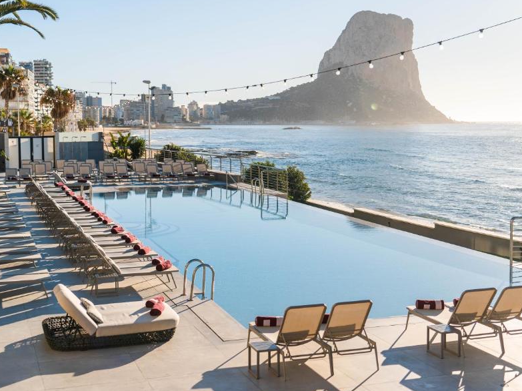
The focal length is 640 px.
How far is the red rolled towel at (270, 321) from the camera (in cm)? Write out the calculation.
Edges: (254, 321), (281, 321)
Physical size ≈ 26.4 cm
Size in pixels = 281 - 254 = 27 px
Distance from the camera = focal length · physical size / size in pixels = 640 · 26.4 / 27 = 625.8 cm
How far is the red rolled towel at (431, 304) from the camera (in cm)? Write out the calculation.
Edges: (414, 304), (445, 305)
Physical size ≈ 33.1 cm
Size in pixels = √((445 - 414)² + (305 - 304)²) = 31 px
Distance from the camera = focal length · physical size / size in pixels = 640 · 33.1 / 31 = 683.4 cm
